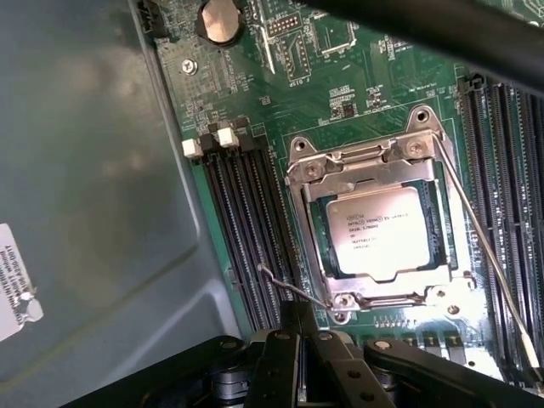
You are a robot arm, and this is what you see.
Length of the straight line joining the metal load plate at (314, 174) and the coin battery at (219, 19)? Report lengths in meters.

around 0.086 metres

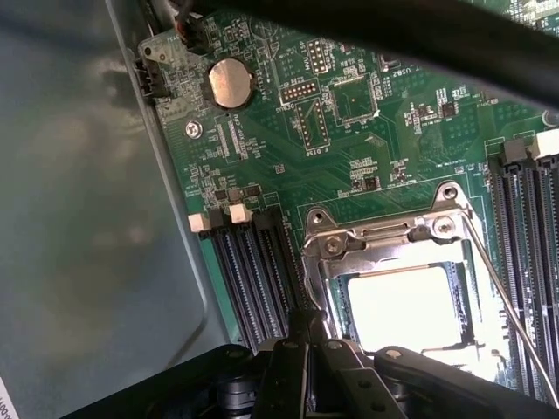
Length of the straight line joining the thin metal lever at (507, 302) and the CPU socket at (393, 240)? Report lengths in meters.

around 0.055 metres

